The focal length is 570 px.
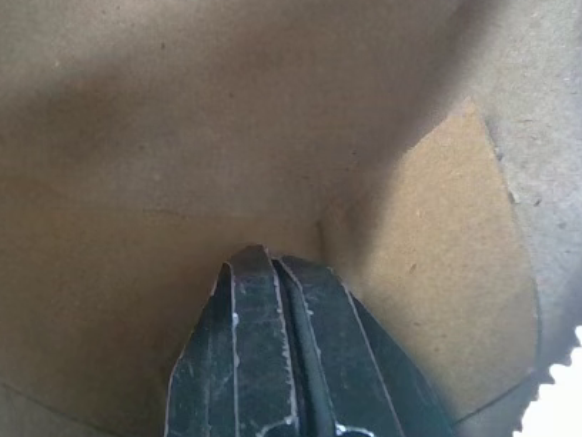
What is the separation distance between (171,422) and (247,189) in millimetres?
55

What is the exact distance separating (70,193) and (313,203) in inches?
1.79

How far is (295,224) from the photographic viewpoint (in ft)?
0.364

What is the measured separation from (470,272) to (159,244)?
5.3cm

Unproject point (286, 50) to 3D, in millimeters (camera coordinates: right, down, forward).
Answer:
(-1, -29, 97)

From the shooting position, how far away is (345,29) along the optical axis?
9.7 cm

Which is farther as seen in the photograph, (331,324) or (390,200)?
(390,200)

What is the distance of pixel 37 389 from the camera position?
0.077 meters

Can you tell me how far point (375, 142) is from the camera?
10.3 cm

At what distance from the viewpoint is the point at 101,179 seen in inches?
3.93

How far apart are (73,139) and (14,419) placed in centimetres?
4.8

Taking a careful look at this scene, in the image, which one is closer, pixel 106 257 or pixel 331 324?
pixel 331 324

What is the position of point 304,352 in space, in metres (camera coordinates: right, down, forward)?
(0.001, 0.015, 0.064)

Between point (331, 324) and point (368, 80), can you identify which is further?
point (368, 80)

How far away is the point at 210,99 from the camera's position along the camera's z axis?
0.325ft

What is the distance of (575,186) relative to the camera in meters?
0.078

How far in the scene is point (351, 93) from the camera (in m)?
0.101

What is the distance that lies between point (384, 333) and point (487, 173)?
33mm

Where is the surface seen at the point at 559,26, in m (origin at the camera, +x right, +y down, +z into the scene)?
(0.037, -0.027, 0.082)

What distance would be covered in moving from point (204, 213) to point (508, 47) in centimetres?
5.8

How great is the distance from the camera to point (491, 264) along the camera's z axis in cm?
8.3
